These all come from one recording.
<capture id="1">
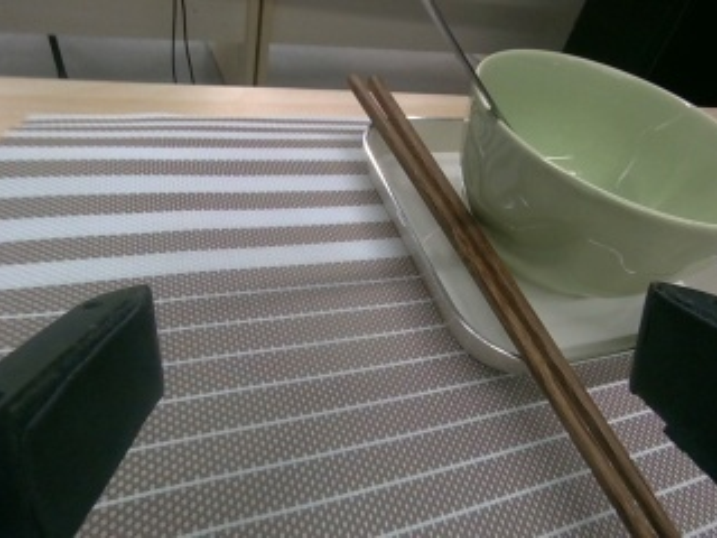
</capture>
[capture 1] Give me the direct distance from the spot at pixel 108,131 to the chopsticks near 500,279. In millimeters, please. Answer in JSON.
{"estimate_mm": 195}

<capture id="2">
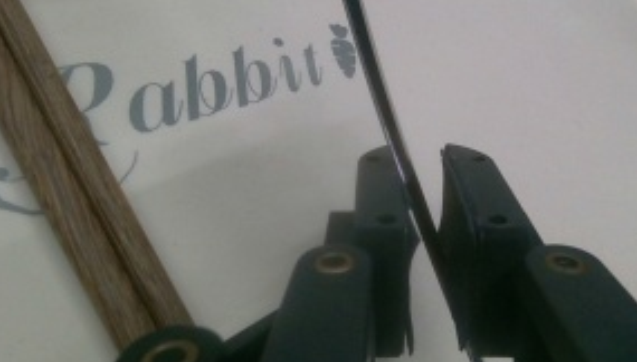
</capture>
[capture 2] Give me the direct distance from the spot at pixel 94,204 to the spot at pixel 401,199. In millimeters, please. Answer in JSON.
{"estimate_mm": 61}

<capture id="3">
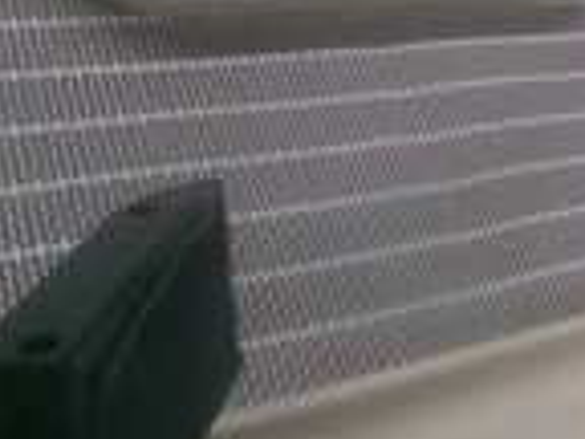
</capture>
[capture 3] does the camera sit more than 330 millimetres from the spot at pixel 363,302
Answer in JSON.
{"estimate": false}

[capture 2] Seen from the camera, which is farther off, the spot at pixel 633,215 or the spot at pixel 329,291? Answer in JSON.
{"estimate": "spot at pixel 633,215"}

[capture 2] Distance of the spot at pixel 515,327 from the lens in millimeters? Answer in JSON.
{"estimate_mm": 74}

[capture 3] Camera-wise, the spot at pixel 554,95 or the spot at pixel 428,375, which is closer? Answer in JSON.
{"estimate": "spot at pixel 428,375"}

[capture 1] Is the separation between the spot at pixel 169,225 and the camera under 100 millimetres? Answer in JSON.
{"estimate": false}

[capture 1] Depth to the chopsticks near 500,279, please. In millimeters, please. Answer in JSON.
{"estimate_mm": 181}

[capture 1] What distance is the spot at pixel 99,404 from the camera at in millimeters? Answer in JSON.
{"estimate_mm": 69}

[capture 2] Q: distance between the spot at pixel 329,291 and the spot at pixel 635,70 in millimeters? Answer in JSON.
{"estimate_mm": 249}

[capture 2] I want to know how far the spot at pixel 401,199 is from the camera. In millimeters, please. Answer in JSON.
{"estimate_mm": 84}

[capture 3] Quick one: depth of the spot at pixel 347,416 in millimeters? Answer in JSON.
{"estimate_mm": 153}

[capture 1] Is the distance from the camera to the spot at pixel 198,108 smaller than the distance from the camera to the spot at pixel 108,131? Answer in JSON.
{"estimate": false}

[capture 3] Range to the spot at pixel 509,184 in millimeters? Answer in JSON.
{"estimate_mm": 195}

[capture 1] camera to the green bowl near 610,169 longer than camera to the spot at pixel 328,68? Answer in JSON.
{"estimate": false}

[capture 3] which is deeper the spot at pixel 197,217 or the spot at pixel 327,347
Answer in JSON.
{"estimate": "spot at pixel 327,347"}

